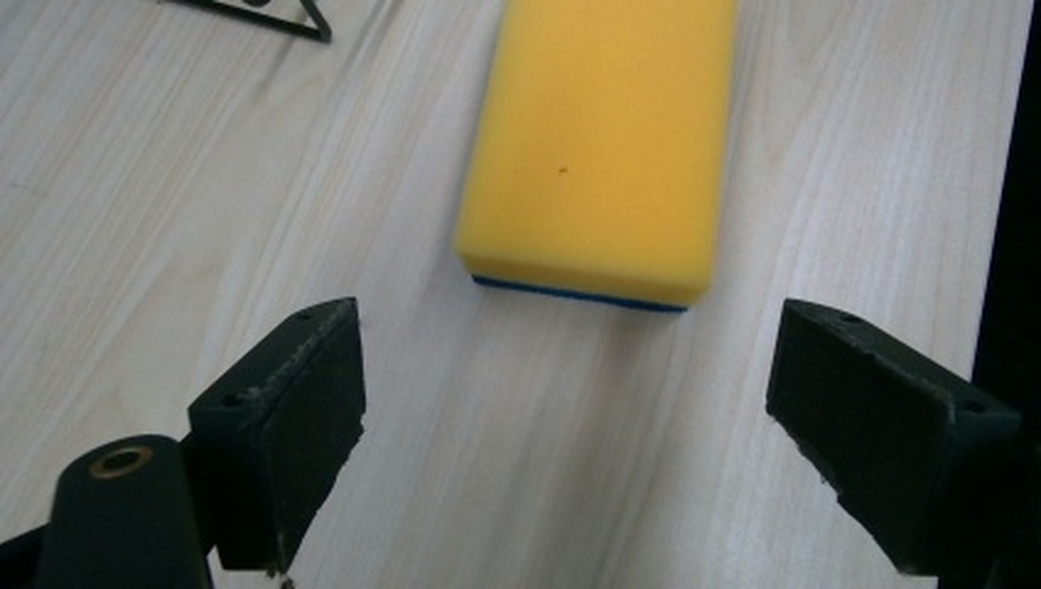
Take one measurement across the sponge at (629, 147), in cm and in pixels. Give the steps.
Actual size ~ 6.8 cm
Edges: (478, 132), (722, 157)
Size in the image = sqrt((722 - 478)**2 + (157 - 132)**2) = 245 px
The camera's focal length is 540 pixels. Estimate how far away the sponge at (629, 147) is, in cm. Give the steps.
Distance from the camera = focal length * actual size / size in the image = 540 * 6.8 / 245 = 15.0 cm
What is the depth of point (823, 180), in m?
0.17
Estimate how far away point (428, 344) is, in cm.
17.3
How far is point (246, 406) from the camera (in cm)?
6.5
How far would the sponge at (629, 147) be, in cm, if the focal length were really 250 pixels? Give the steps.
Distance from the camera = focal length * actual size / size in the image = 250 * 6.8 / 245 = 6.9 cm
